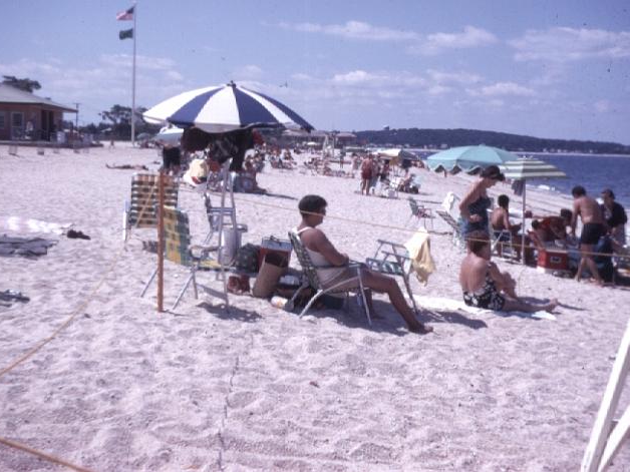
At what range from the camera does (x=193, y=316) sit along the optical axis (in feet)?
16.3

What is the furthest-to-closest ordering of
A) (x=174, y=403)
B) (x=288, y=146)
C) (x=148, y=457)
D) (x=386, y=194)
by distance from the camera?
(x=288, y=146) > (x=386, y=194) > (x=174, y=403) > (x=148, y=457)

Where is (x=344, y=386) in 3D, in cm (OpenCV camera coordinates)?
(18, 94, 385)

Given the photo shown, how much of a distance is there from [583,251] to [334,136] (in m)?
53.1

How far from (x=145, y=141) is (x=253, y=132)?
130 ft

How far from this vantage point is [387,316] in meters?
5.56

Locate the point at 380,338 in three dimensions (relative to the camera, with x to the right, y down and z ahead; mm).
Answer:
(518, 808, 4861)

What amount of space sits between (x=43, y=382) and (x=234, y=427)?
117 centimetres

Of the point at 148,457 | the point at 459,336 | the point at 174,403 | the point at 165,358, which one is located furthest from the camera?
the point at 459,336

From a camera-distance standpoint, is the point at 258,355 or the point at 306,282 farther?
the point at 306,282

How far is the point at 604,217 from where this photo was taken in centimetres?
896

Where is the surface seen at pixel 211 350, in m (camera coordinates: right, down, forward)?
(-0.72, 0.79, 4.24)

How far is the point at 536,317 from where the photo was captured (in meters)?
5.83

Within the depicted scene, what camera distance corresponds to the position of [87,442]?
9.49 feet

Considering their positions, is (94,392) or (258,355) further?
(258,355)

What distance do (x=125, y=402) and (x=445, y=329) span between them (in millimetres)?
2907

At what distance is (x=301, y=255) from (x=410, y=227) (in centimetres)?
802

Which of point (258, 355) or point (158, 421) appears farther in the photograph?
point (258, 355)

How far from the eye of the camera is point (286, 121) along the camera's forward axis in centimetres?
594

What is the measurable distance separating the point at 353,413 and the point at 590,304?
4.35 meters

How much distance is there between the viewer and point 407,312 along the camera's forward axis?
513 centimetres

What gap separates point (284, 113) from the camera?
240 inches

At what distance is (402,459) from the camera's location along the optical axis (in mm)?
3029
